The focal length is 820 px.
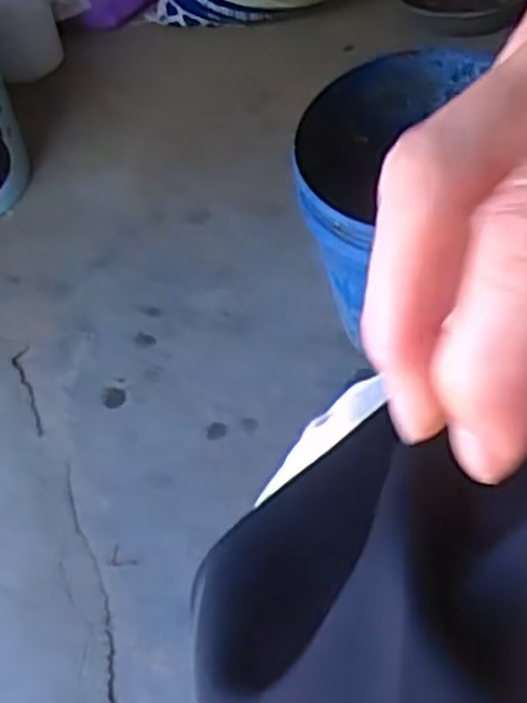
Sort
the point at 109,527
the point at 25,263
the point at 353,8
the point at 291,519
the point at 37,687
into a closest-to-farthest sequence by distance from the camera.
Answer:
the point at 291,519 → the point at 37,687 → the point at 109,527 → the point at 25,263 → the point at 353,8

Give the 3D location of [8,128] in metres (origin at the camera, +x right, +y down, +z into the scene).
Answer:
(-0.330, -0.290, 1.065)

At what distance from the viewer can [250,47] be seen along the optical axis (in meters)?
1.255

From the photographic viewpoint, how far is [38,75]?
4.179ft

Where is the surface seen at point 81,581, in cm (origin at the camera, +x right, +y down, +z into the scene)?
(-17.4, 21.9, 84.7)

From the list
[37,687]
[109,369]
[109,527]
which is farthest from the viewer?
[109,369]

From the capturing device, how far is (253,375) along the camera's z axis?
3.021 feet

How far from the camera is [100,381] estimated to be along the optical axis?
0.964 metres

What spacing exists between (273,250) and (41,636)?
48.1 centimetres

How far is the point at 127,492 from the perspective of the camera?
0.892 meters

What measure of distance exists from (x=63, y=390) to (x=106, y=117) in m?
0.511

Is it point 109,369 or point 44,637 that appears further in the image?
point 109,369

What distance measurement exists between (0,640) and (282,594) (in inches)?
27.17

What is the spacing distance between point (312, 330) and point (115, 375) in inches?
9.14

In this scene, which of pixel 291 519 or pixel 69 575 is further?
pixel 69 575

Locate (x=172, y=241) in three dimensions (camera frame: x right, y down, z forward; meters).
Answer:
(-0.117, -0.143, 1.066)

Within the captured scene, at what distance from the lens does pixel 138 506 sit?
0.884m

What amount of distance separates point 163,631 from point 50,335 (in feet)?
1.242

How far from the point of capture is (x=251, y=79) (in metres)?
1.269

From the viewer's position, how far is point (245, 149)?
3.830 ft

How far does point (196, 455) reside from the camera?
0.904 metres

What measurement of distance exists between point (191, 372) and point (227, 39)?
59.5 centimetres

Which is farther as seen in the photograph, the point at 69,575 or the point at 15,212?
the point at 15,212
